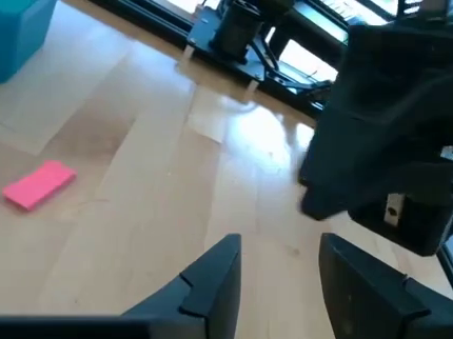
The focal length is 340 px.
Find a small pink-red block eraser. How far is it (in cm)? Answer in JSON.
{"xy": [32, 190], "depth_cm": 23.5}
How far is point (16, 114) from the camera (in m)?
0.275
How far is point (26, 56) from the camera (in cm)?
31.2
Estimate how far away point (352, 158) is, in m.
0.129
